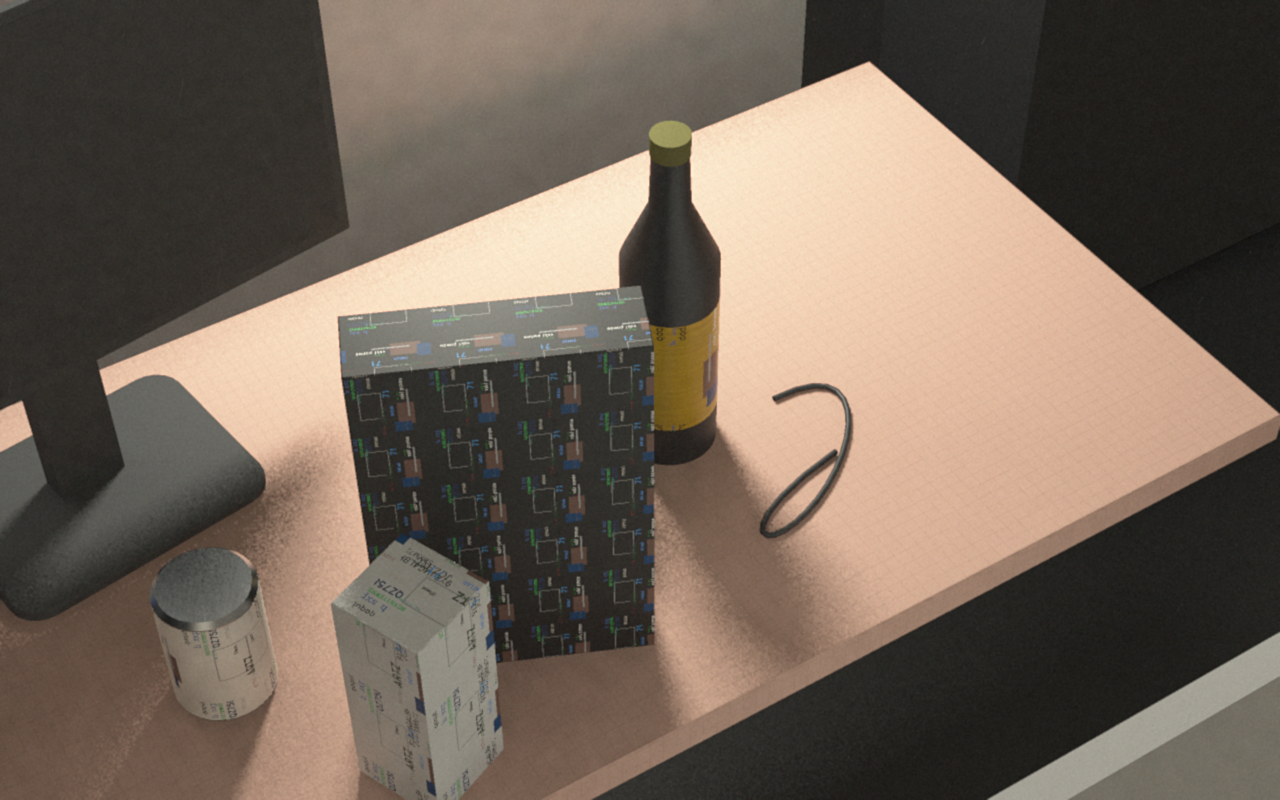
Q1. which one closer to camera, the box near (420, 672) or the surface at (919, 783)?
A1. The box near (420, 672).

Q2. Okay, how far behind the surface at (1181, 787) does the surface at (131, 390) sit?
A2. About 65 centimeters.

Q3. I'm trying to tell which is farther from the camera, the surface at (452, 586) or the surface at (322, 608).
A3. The surface at (322, 608).

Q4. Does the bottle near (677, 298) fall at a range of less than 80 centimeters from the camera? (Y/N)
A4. N.

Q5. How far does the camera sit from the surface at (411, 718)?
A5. About 137 centimeters.

